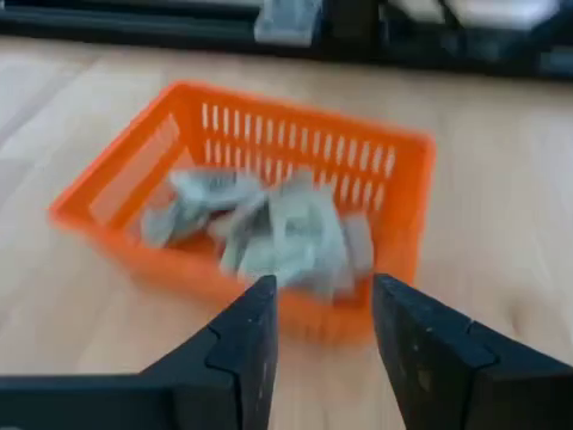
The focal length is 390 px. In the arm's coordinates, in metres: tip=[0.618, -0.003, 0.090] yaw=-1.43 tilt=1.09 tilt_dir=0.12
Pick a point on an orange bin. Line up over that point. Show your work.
Orange bin: pixel (207, 126)
Going straight down, the gripper lands at: (303, 386)
Gap right in the image ≈ -0.056 m
Gap up in the image ≈ 0.138 m
Image right, in the arm's axes = (cos(yaw), sin(yaw)) = (cos(-1.43), sin(-1.43)) = (0.140, -0.990)
Image up, in the arm's axes = (-sin(yaw), cos(yaw)) = (0.990, 0.140)
Move = gap right × image right + gap up × image up = -0.056 × (0.140, -0.990) + 0.138 × (0.990, 0.140) = (0.129, 0.075) m
New position = tip + move = (0.618, -0.003) + (0.129, 0.075) = (0.747, 0.072) m
Length of the move = √(0.129² + 0.075²) = 0.149 m
Already lined up (within 0.02 m)? 0.149 ≥ 0.02, so no
